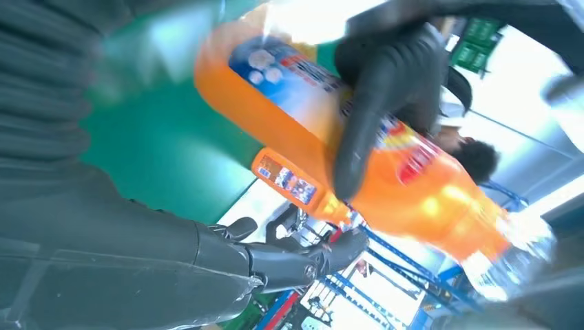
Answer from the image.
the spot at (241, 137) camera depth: 715 mm
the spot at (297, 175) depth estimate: 777 mm
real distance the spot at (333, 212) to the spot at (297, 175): 132 mm
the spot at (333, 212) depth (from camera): 751 mm
